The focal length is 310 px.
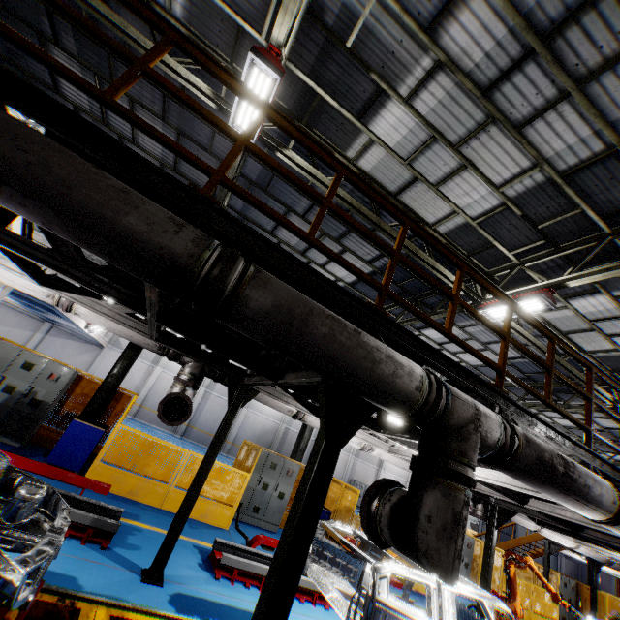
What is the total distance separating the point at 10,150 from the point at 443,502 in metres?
3.69

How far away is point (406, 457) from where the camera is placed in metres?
7.03

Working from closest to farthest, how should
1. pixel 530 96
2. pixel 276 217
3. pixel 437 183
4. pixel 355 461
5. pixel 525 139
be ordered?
pixel 276 217 < pixel 530 96 < pixel 525 139 < pixel 437 183 < pixel 355 461

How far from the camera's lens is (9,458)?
12.7 ft

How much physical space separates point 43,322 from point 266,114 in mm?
27215

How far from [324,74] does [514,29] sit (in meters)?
3.24

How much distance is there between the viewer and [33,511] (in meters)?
3.66

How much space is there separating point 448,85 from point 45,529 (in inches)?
350

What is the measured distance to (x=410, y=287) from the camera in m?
11.4

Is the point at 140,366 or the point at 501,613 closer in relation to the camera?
the point at 501,613

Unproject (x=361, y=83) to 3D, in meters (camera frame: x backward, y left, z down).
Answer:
(-6.10, -1.02, -4.45)

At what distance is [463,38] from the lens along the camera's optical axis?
16.3ft

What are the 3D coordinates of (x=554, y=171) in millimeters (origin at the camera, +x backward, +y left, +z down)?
(-6090, -4805, -2712)

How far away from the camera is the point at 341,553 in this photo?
5438 mm

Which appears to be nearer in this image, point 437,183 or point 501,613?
point 437,183

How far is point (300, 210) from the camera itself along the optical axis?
10.0m

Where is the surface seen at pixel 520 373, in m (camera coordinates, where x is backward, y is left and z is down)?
(-13.85, -9.41, 2.84)

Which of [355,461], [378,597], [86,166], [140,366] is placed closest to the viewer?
[86,166]

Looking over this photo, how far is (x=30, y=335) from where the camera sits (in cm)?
2212

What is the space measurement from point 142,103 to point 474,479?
11.1 meters

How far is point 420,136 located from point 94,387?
11.5 meters

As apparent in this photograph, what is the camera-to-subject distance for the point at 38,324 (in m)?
22.5

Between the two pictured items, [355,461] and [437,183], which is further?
[355,461]
